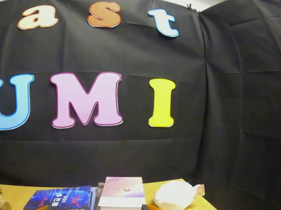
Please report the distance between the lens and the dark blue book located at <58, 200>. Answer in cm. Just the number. 50.1
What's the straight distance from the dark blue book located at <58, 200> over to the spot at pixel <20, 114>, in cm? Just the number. 54.0
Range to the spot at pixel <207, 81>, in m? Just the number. 1.120
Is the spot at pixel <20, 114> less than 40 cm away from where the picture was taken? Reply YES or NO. NO
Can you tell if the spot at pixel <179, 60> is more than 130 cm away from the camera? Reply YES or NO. NO
